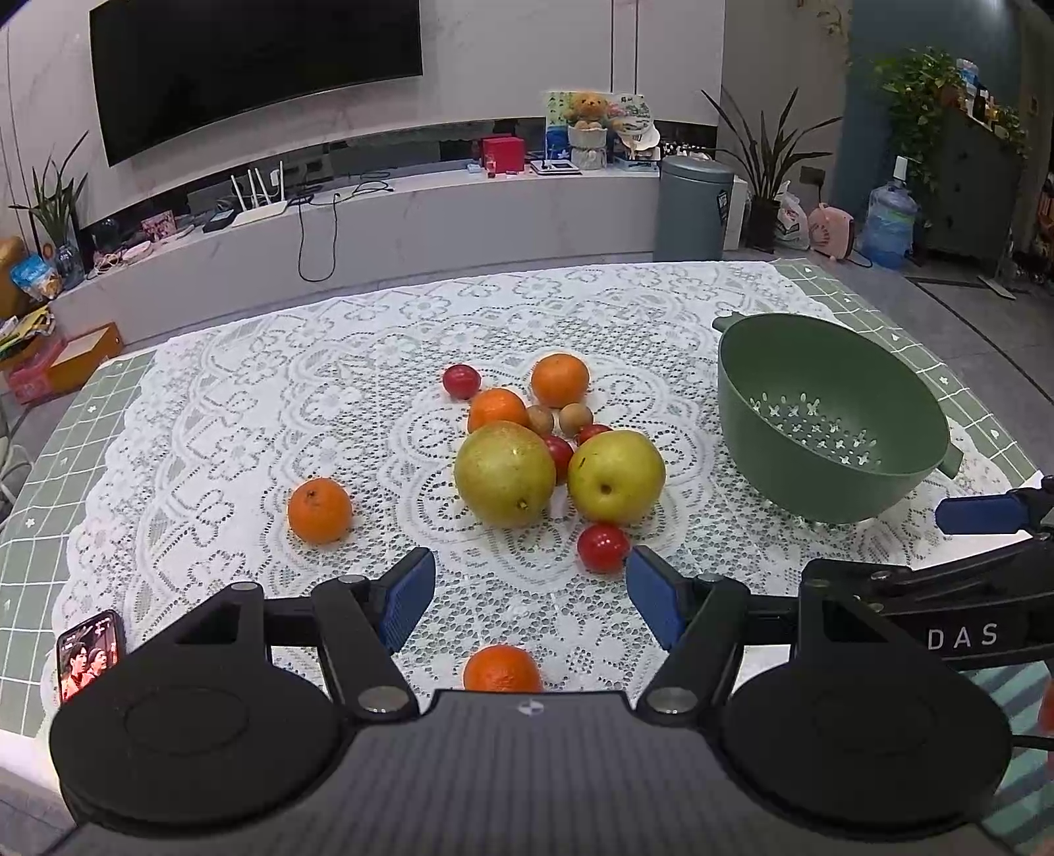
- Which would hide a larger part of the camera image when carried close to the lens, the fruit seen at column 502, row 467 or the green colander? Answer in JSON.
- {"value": "the green colander"}
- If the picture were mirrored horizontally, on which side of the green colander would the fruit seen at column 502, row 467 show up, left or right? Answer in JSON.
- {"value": "right"}
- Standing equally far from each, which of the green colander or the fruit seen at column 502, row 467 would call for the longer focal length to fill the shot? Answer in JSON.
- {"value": "the fruit"}
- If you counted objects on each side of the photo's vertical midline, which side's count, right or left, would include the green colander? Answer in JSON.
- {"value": "right"}
